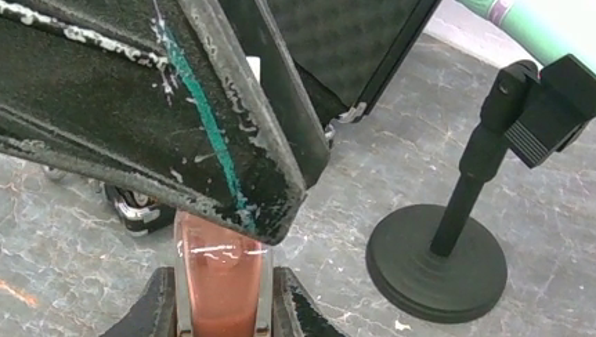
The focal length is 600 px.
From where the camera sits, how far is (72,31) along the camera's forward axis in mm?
99

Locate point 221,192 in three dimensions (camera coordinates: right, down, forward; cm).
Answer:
(-1.4, 0.4, 10.8)

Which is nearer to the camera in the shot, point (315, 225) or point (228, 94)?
point (228, 94)

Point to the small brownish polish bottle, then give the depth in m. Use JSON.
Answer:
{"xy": [219, 286], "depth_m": 0.115}

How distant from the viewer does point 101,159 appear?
0.107 metres

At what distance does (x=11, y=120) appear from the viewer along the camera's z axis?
10.6 centimetres

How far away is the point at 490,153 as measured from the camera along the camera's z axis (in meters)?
0.394

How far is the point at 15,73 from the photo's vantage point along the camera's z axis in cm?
10.5

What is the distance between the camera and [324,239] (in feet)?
1.651

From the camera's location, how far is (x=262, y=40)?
0.127 meters

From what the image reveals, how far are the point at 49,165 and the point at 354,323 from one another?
37.5cm

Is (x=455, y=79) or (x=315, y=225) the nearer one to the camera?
(x=315, y=225)

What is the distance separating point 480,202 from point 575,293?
10.8cm

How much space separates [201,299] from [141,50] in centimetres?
4.8

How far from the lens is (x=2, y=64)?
0.105 m

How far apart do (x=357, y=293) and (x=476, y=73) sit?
0.334 meters

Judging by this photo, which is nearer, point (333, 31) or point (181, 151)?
point (181, 151)

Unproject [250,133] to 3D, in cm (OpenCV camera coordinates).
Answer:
(-0.8, -0.6, 10.4)
